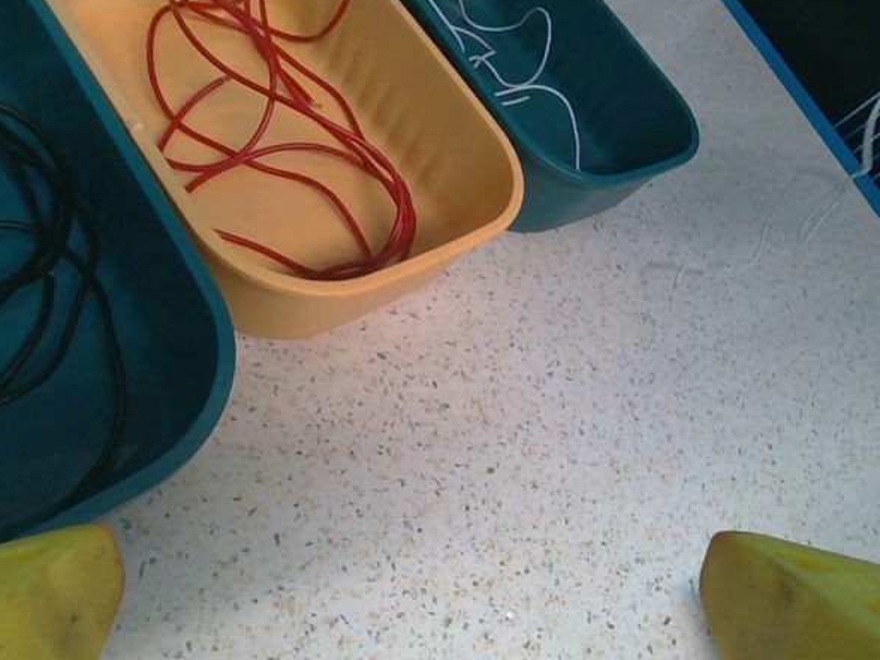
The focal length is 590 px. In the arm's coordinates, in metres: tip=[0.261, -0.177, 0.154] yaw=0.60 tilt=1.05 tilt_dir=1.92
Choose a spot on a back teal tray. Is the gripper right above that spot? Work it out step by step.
Back teal tray: pixel (552, 63)
Spot straight below the gripper: (250, 628)
Error right in the picture ≈ 0.162 m
Error up in the picture ≈ 0.381 m
Picture right, in the arm's axes = (cos(yaw), sin(yaw)) = (cos(0.60), sin(0.60)) = (0.825, 0.565)
Picture up, in the arm's axes = (-sin(yaw), cos(yaw)) = (-0.565, 0.825)
Move = error right × picture right + error up × picture up = 0.162 × (0.825, 0.565) + 0.381 × (-0.565, 0.825) = (-0.082, 0.406) m
New position = tip + move = (0.261, -0.177) + (-0.082, 0.406) = (0.179, 0.229) m
Distance to move = √((-0.082)² + 0.406²) = 0.414 m
Lined up (within 0.02 m)? 0.414 ≥ 0.02, so no
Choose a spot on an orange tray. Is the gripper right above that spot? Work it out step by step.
Orange tray: pixel (458, 165)
Spot straight below the gripper: (250, 628)
Error right in the picture ≈ 0.069 m
Error up in the picture ≈ 0.218 m
Picture right, in the arm's axes = (cos(yaw), sin(yaw)) = (cos(0.60), sin(0.60)) = (0.825, 0.565)
Picture up, in the arm's axes = (-sin(yaw), cos(yaw)) = (-0.565, 0.825)
Move = error right × picture right + error up × picture up = 0.069 × (0.825, 0.565) + 0.218 × (-0.565, 0.825) = (-0.066, 0.219) m
New position = tip + move = (0.261, -0.177) + (-0.066, 0.219) = (0.195, 0.042) m
Distance to move = √((-0.066)² + 0.219²) = 0.229 m
Lined up (within 0.02 m)? 0.229 ≥ 0.02, so no
